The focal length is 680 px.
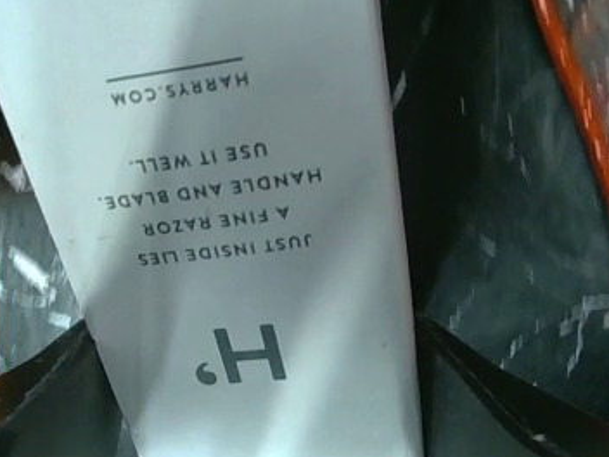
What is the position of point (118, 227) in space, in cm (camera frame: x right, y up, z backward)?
(-3.0, 0.0, -10.8)

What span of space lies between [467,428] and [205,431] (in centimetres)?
4.9

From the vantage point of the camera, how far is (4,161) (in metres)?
0.15

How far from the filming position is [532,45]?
0.389 ft

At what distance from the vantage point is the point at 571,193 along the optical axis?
13.2cm

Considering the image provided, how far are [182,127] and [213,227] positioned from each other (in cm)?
1.7

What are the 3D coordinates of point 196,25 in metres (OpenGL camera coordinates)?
(-0.015, 0.028, -0.093)

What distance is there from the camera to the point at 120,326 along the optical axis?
116mm

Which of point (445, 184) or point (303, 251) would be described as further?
point (445, 184)

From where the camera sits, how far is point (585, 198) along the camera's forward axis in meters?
0.13

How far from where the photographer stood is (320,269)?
111 mm

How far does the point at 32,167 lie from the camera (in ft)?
0.34

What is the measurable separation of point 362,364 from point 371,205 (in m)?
0.03

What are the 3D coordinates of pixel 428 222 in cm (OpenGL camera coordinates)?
(2.5, 0.1, -14.1)

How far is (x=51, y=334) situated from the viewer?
7.17 inches

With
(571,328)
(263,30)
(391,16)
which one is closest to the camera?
(263,30)

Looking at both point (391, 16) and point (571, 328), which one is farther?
point (571, 328)

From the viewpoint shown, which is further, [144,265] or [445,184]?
[445,184]

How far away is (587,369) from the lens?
0.508 ft

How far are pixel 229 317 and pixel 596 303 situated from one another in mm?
80

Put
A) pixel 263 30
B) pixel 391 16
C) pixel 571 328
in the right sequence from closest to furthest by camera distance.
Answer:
pixel 263 30, pixel 391 16, pixel 571 328

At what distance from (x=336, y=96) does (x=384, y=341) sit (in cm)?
4.4

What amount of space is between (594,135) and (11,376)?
100 mm
